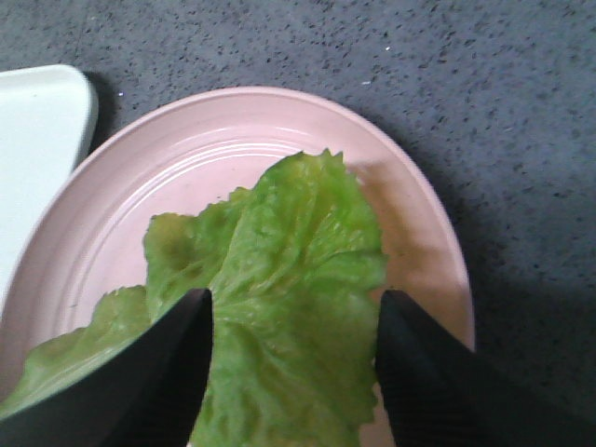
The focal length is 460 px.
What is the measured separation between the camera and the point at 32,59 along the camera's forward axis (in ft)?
1.01

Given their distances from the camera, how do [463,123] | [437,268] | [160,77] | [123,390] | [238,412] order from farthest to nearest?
[160,77] > [463,123] > [437,268] > [238,412] > [123,390]

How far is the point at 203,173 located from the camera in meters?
0.22

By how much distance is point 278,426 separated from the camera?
13.3 cm

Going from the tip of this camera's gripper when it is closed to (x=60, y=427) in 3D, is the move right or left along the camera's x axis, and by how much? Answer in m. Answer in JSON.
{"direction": "left", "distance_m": 0.031}

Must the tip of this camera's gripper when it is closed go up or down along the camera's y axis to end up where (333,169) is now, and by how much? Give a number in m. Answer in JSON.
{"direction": "up", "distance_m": 0.044}

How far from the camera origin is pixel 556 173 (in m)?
0.18

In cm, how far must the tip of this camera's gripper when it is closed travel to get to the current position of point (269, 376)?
2.7

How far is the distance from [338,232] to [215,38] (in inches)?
6.29

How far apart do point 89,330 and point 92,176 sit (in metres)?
0.07

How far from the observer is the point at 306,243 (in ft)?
0.52

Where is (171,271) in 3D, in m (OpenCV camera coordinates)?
(-0.048, 0.024, 0.180)

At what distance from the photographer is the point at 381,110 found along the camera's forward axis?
21.1 cm

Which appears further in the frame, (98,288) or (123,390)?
(98,288)

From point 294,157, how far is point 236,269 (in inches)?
1.80

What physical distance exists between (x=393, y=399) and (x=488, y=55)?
164 millimetres

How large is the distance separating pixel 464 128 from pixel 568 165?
0.04m

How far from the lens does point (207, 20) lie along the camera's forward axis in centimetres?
27.0

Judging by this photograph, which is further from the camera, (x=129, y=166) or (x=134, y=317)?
(x=129, y=166)

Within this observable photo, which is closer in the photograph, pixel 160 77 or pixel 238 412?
pixel 238 412

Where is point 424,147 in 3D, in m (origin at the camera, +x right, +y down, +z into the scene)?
(0.055, -0.027, 0.198)

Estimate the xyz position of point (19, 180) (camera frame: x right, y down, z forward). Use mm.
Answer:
(-158, -17, 266)

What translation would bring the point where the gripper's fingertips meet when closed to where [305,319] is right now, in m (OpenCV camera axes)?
(0.003, 0.005, 0.025)

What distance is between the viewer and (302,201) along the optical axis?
6.38 inches

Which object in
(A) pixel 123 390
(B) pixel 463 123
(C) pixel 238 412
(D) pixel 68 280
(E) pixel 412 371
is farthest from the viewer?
(D) pixel 68 280

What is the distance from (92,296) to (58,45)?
0.18m

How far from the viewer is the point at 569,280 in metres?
0.17
